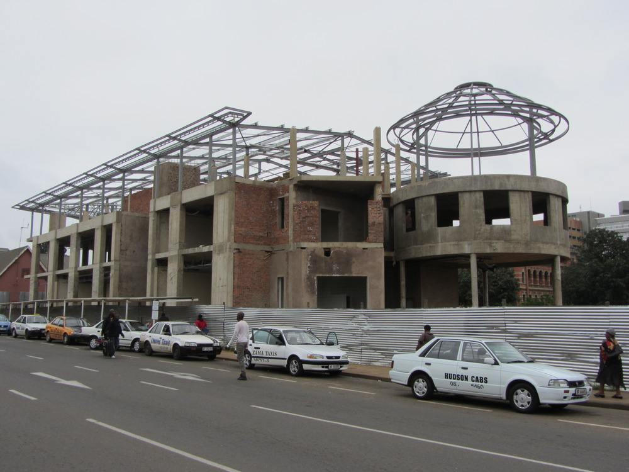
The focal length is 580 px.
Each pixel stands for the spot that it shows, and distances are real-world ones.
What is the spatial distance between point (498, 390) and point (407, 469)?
18.2 ft

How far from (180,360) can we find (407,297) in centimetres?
1935

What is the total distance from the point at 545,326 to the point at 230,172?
30121mm

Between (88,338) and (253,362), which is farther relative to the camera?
(88,338)

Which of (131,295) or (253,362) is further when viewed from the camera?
(131,295)

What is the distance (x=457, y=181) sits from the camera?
31.1 meters

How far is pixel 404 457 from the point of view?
7.23 m

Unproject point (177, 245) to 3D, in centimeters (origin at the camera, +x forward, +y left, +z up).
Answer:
(3403, 811, -54)

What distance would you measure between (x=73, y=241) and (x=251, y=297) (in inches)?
905

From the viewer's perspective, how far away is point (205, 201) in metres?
33.3

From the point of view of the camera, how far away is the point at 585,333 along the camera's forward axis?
586 inches

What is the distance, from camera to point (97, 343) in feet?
84.3

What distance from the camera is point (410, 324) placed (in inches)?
744

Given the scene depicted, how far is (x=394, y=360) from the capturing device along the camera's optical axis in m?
13.5

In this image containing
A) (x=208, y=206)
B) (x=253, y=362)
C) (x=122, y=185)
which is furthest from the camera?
(x=122, y=185)

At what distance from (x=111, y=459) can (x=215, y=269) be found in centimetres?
2411

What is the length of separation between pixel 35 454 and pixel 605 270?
5912 centimetres

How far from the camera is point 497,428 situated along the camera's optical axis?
9.55 metres

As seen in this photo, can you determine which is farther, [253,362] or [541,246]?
[541,246]

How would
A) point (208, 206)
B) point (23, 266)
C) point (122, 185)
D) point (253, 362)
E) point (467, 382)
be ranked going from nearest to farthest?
point (467, 382)
point (253, 362)
point (208, 206)
point (122, 185)
point (23, 266)

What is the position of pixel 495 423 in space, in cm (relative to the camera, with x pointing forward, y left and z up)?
(1007, -316, -327)

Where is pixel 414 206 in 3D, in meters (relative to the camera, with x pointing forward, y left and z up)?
(35.16, -6.08, 1.82)

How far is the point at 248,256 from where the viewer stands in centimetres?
3067
